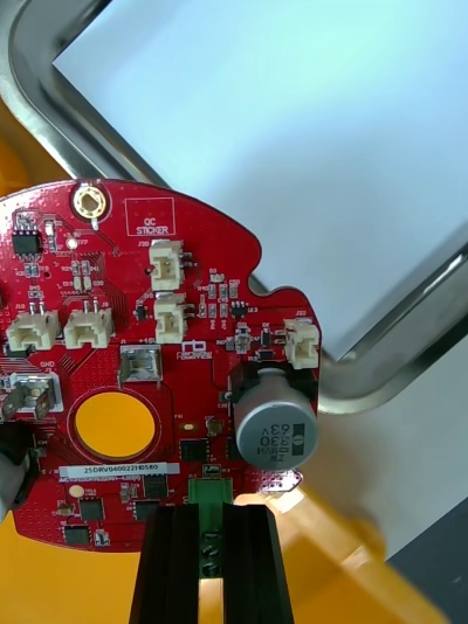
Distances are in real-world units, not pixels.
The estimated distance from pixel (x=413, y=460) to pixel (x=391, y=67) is 8.9 inches.
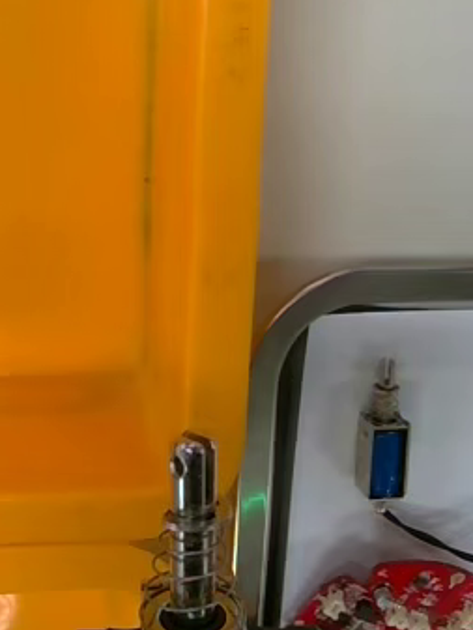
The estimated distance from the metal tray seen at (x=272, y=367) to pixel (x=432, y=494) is 4.2 inches.
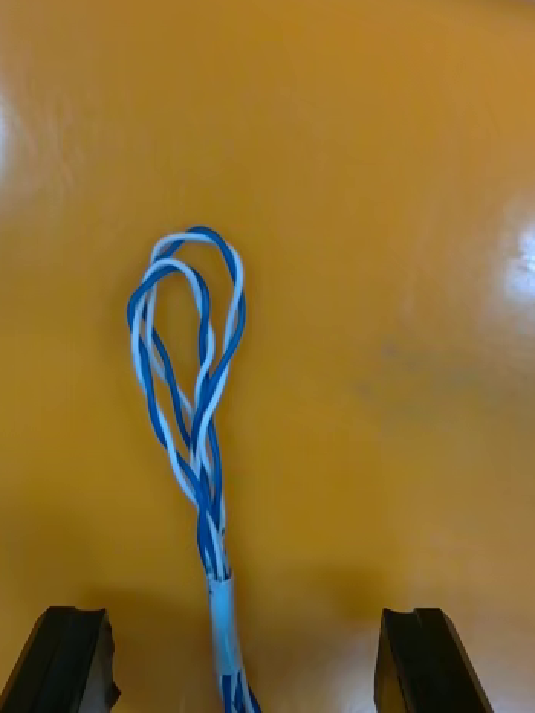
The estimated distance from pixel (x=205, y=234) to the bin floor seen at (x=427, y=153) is 1.5 inches.
